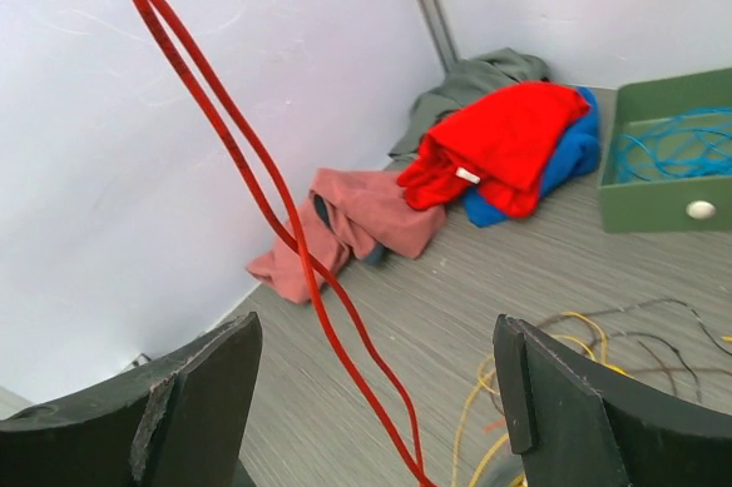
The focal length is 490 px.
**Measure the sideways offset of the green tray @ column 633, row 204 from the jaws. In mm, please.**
right: 253 millimeters

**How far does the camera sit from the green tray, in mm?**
497 millimeters

